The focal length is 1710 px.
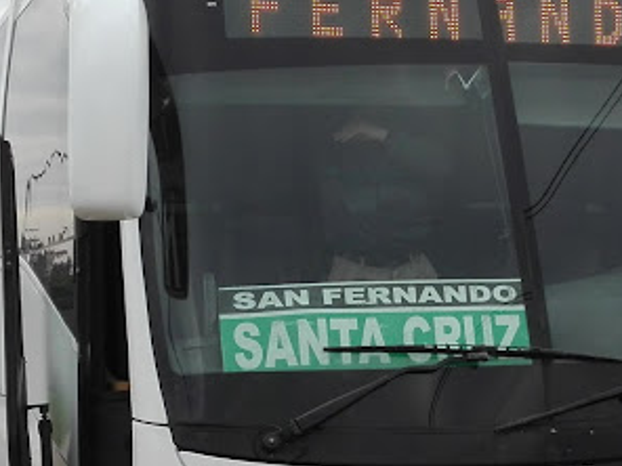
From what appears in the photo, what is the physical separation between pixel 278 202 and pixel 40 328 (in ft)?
4.70

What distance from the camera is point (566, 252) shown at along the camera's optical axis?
17.4ft

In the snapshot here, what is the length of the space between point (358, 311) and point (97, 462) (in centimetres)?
104

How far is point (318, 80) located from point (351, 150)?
0.25 m

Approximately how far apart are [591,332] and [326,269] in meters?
0.83

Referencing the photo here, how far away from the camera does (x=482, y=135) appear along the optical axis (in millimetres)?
5384

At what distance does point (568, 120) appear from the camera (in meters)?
5.49

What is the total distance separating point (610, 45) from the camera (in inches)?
223

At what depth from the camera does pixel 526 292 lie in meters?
5.21

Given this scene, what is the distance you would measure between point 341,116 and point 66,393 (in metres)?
1.35

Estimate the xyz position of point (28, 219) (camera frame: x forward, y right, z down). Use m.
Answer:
(6.77, -1.10, -0.05)

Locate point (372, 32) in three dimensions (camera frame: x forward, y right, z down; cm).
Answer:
(547, 20, -63)

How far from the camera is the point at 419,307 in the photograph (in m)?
5.14

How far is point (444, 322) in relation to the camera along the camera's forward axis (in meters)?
5.11

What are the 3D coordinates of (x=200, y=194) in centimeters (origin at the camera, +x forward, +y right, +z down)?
(526, -33, -12)

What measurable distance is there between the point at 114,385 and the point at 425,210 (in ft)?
3.66

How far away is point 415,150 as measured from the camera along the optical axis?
535cm

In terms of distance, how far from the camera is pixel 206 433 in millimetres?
4988
